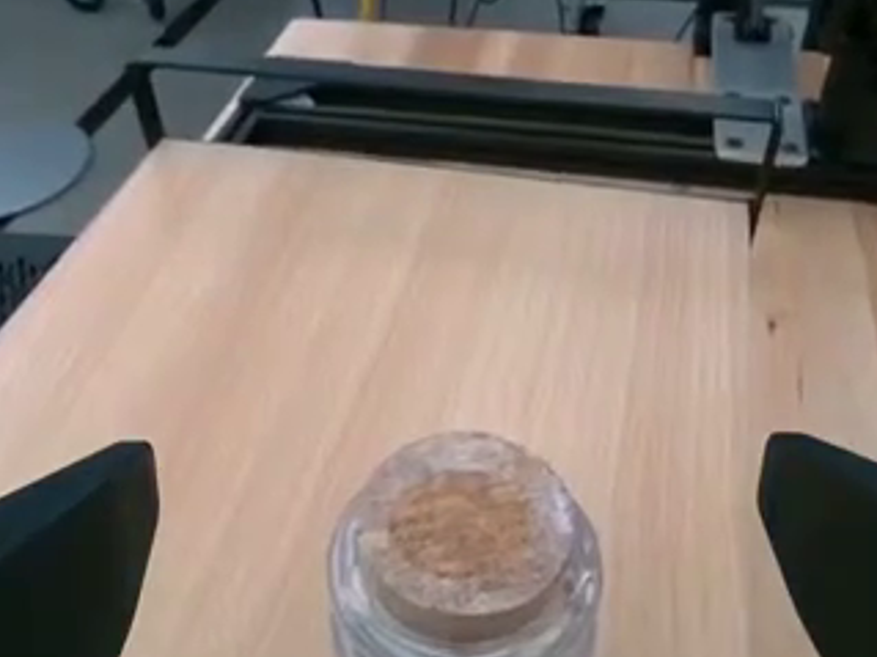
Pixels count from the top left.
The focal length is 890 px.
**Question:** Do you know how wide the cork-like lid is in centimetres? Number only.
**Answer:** 2.9

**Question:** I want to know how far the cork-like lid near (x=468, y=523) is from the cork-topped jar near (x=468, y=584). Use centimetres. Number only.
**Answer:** 0.9

